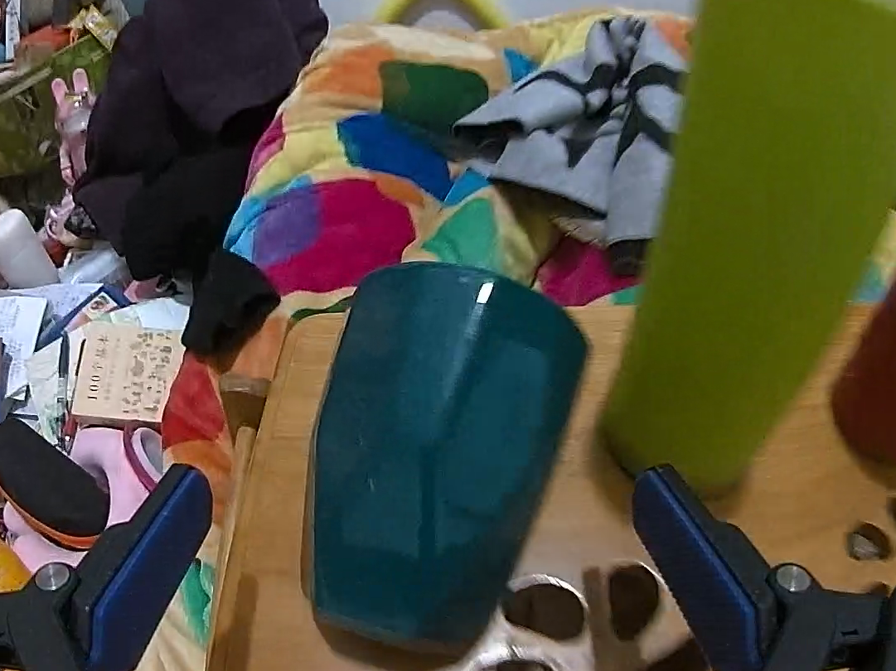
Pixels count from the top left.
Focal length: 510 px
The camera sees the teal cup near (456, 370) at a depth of 11.0 centimetres.
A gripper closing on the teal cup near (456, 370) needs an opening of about 5.8 centimetres.
